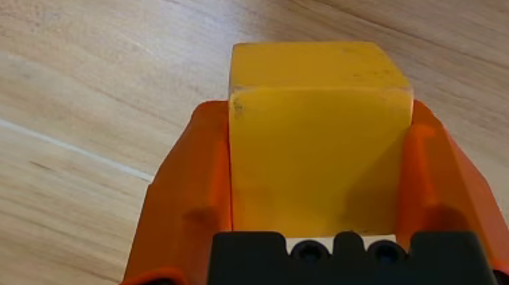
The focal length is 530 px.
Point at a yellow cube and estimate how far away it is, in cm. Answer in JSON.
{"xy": [319, 120], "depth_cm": 12.2}
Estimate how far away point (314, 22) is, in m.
0.193
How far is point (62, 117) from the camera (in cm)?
21.2
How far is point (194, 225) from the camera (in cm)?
10.0
